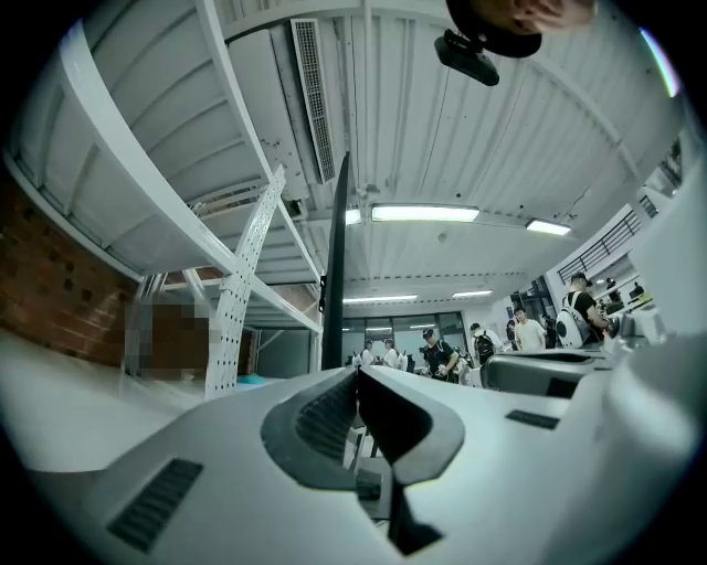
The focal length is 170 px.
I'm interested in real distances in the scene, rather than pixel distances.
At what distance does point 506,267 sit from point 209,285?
5.188 m

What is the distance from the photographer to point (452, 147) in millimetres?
1219

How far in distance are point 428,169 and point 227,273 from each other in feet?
6.410

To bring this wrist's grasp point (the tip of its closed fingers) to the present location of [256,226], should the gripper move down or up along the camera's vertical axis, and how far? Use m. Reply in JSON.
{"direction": "up", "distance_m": 0.249}

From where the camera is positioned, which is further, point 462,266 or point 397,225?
point 462,266

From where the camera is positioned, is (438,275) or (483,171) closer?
(483,171)

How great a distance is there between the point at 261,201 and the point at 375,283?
3.395 meters

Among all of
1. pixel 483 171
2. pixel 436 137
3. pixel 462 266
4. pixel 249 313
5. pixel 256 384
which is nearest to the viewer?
pixel 256 384

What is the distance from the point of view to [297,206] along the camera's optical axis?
1.549m

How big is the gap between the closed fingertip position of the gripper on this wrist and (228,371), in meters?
0.438

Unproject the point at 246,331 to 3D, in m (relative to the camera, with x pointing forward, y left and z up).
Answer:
(1.345, 0.990, -0.444)

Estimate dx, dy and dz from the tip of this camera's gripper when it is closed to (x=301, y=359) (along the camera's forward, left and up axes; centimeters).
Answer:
(117.4, 45.6, -58.1)

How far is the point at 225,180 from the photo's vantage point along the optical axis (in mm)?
562

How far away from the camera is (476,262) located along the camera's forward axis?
10.318 ft

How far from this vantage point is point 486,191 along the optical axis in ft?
5.315

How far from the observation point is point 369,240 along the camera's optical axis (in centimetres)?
256.3

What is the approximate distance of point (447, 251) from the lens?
281.2 cm

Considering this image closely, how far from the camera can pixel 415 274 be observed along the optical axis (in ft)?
11.830

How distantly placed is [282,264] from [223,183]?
0.715 m

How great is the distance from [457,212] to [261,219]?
181.2 cm

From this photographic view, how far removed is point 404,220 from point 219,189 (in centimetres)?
158.8

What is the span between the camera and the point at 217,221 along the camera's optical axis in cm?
77.1

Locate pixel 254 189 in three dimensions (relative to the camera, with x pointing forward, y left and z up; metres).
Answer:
(0.615, 0.443, 0.418)

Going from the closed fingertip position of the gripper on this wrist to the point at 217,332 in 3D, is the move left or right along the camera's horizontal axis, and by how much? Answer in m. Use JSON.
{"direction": "left", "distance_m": 0.346}

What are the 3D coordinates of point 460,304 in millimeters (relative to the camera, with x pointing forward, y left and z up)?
(4933, -3461, -680)

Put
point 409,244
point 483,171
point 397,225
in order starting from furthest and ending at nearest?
point 409,244
point 397,225
point 483,171

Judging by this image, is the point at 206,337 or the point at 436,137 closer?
the point at 206,337
